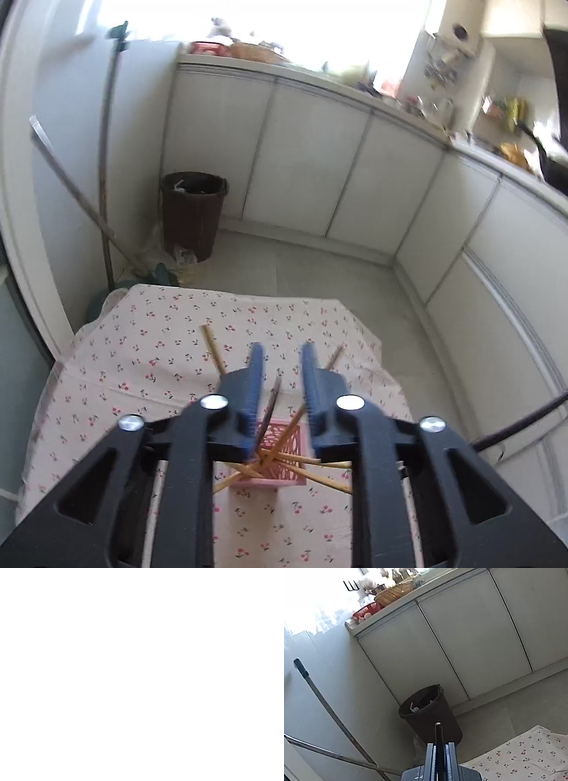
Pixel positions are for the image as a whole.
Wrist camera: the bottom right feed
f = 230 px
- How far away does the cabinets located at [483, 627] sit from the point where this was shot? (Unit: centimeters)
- 114.9 cm
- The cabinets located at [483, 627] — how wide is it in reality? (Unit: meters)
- 0.390 m
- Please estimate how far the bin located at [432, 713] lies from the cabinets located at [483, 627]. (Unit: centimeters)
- 51.1 cm
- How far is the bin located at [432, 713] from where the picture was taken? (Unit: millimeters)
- 1082 mm
